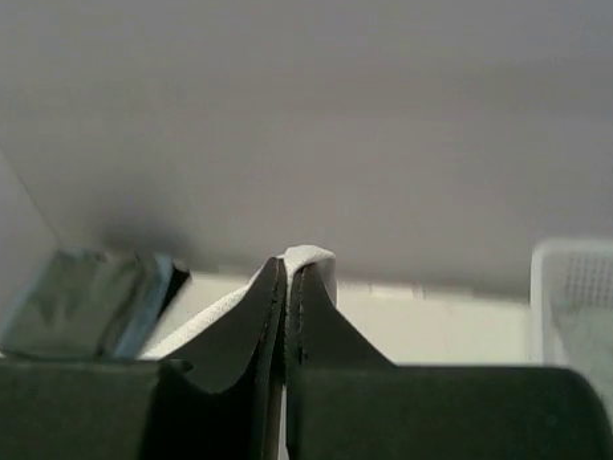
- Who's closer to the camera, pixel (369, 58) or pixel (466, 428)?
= pixel (466, 428)
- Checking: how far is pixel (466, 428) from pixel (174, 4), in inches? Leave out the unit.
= 28.8
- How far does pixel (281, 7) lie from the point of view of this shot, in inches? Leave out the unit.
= 24.7
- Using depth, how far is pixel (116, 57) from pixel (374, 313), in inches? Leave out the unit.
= 21.8
